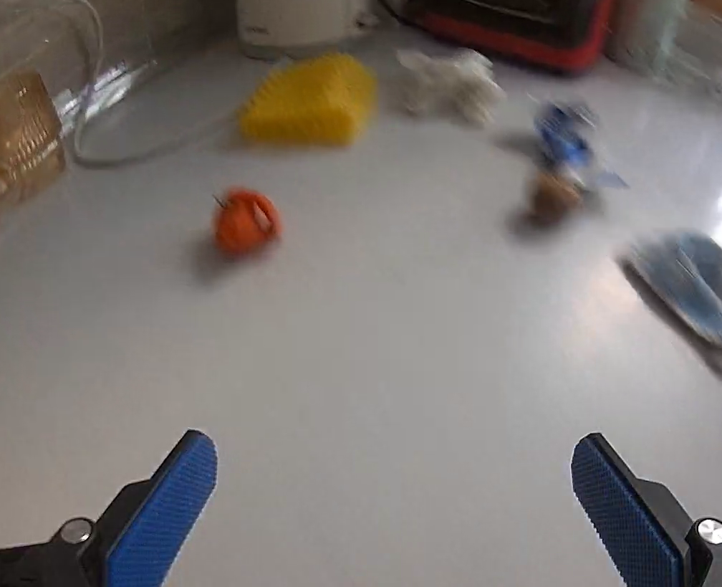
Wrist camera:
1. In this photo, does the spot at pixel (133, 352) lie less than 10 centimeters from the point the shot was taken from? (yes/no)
No
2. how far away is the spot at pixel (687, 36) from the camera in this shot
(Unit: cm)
That's 39.3 centimeters.
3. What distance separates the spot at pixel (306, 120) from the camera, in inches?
11.3 inches.
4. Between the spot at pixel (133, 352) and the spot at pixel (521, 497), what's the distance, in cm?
Roughly 19.1 centimeters in a straight line.
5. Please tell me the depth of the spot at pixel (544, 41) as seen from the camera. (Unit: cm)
Around 36.3 centimeters.
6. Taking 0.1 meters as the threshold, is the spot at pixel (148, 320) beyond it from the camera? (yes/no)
Yes
